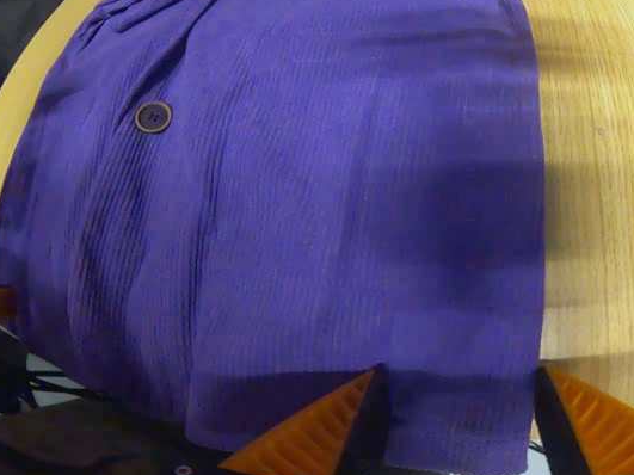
Prompt: Can you tell me whether point x=525, y=5 or point x=553, y=230 is closer to the camera?
Response: Point x=553, y=230

Prompt: Which of point x=361, y=216 and point x=166, y=82 is at the greater distance from the camera?
Response: Point x=166, y=82

Prompt: Determine the distance from point x=354, y=402 to point x=553, y=230. Roughly is fine.
Response: About 0.10m

Prompt: For this image, determine the depth of point x=354, y=402. Roughly is fine.
Response: About 0.12m

Prompt: Estimate the distance from the camera to point x=536, y=79. Roughly is fine.
Response: About 0.13m

Prompt: How far is point x=176, y=4 from where the picture was taken? Roughly is fine.
Response: About 0.22m

